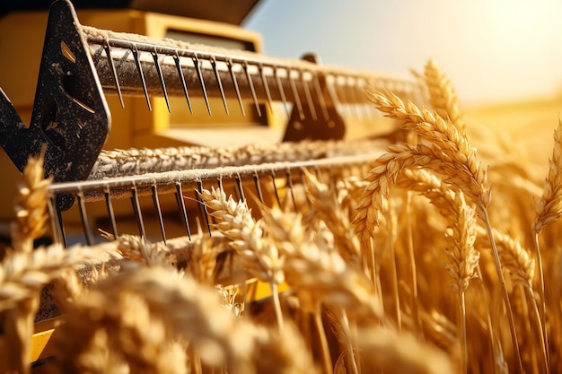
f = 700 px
What distance separates the metal rod seen at (207, 174) from the camera, in metres?
1.83

depth check: the black metal bracket seen at (315, 115) beyond the row of metal tines seen at (233, 75)?
yep

Which one is more distant from the lens: the spot at (422, 154) or the spot at (7, 210)?
spot at (7, 210)

